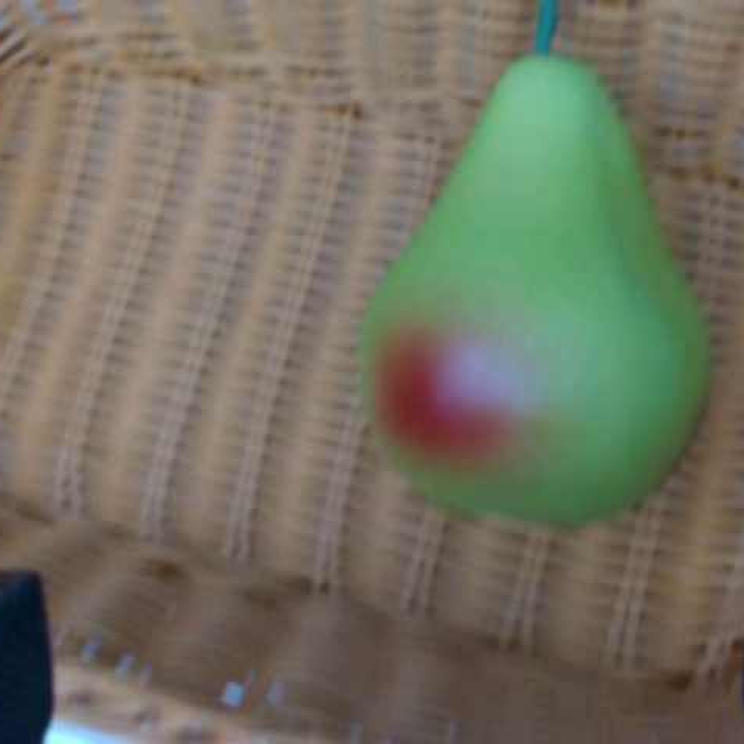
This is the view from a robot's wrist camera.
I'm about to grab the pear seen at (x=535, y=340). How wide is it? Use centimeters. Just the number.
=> 6.7
